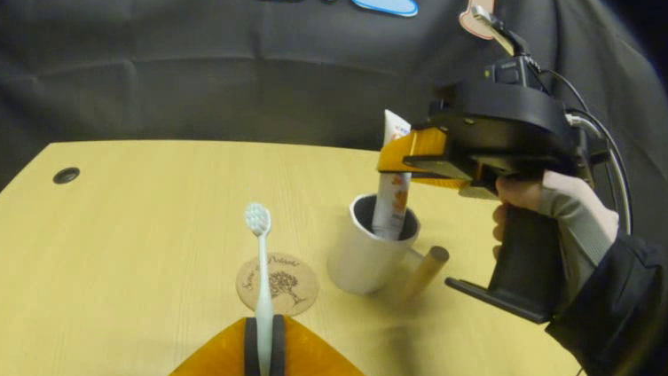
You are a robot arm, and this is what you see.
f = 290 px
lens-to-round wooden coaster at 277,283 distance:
32.0 cm
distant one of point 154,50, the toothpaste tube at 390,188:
point 154,50
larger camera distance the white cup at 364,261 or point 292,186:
point 292,186
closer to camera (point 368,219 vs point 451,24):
point 368,219
